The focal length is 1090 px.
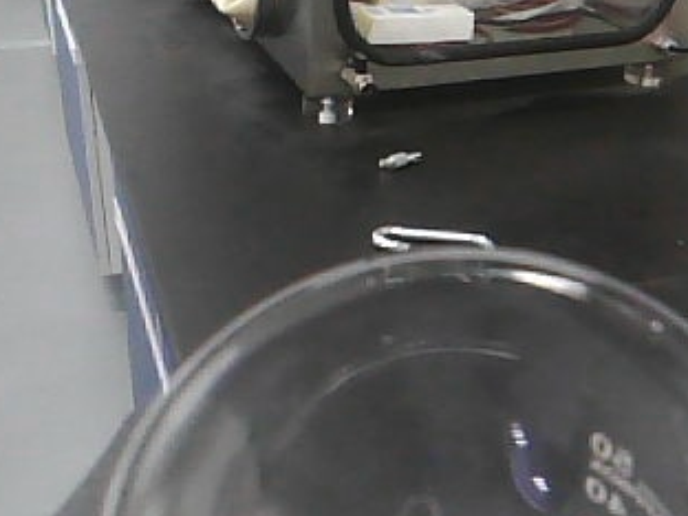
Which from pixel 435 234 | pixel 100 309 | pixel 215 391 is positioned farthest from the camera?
pixel 100 309

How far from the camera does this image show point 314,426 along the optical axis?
11.3 cm

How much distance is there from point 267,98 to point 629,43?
1.277 ft

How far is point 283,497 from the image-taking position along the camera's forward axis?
0.363ft

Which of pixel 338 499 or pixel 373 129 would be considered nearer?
pixel 338 499

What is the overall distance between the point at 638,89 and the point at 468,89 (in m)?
0.190

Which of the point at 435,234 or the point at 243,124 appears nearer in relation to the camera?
the point at 435,234

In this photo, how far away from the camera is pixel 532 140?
40.71 inches

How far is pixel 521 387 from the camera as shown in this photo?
115 millimetres

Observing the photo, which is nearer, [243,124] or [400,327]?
[400,327]

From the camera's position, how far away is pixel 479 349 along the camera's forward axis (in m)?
0.115

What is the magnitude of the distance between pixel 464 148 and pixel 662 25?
0.312 meters

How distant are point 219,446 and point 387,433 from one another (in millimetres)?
19

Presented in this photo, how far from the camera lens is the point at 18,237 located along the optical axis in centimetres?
241.7

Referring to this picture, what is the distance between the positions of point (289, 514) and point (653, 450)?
3.7 cm

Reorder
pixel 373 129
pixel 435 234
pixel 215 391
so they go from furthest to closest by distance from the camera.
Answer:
pixel 373 129 → pixel 435 234 → pixel 215 391

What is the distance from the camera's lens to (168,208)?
2.927 feet

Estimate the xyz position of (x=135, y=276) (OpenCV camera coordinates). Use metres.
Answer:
(-0.151, 0.013, 0.823)

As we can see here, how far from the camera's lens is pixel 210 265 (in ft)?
2.654

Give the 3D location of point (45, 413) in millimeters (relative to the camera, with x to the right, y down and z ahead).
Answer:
(-477, 250, 1852)

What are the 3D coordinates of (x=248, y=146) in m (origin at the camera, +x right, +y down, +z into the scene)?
(-0.087, -0.101, 1.007)

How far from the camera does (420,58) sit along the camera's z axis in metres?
1.054

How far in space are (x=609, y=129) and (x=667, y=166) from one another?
0.097 metres
